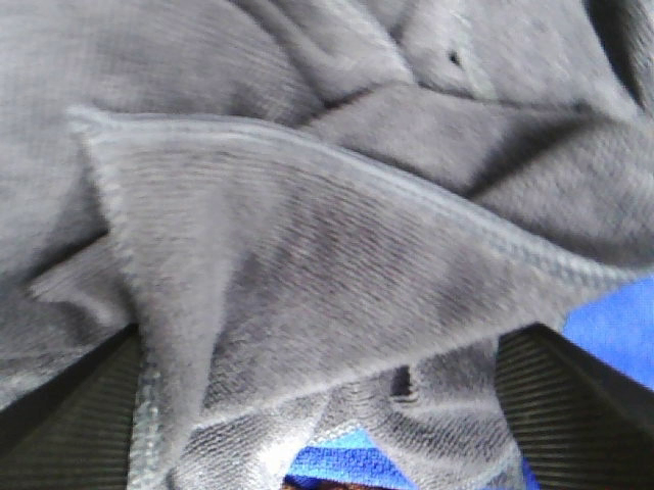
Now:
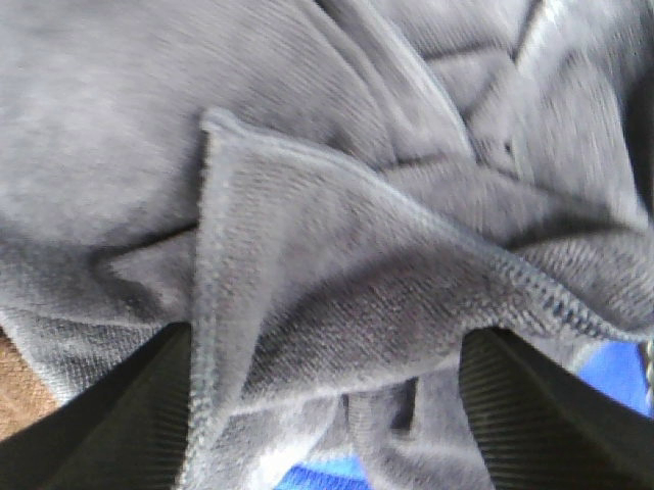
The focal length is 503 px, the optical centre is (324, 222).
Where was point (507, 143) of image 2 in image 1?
[452, 54]
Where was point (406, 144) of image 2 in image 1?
[327, 81]
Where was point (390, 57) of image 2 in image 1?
out of view
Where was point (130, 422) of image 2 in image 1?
on the gripper
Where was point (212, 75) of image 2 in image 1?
[54, 48]
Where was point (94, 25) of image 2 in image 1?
out of view
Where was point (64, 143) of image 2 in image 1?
out of view
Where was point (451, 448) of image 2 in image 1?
[458, 403]
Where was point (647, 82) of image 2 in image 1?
out of view
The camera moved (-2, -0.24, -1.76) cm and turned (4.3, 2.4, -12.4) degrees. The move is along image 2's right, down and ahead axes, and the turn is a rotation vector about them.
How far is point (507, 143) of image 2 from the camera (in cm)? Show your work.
In image 1: (452, 54)
Lens distortion: small
Corrected for the turn = (452, 54) rotated by (-4.3, -2.4, 12.4) degrees = (456, 124)
Shift in x = 456 - 507 = -51 px
Pixels from centre = 456 - 324 = 132 px
Depth = (focal length * move right - pixels from centre * move ahead) / shift = (503 * (-2) - 132 * (-1.76)) / (-51) = (-1006 - (-232.32)) / (-51) = -773.68 / (-51) = 15.2 cm
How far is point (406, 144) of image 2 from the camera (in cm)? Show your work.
In image 1: (327, 81)
Lens distortion: small
Corrected for the turn = (327, 81) rotated by (-4.3, -2.4, 12.4) degrees = (332, 122)
Shift in x = 332 - 406 = -74 px
Pixels from centre = 332 - 324 = 8 px
Depth = (focal length * move right - pixels from centre * move ahead) / shift = (503 * (-2) - 8 * (-1.76)) / (-74) = (-1006 - (-14.08)) / (-74) = -991.92 / (-74) = 13.4 cm
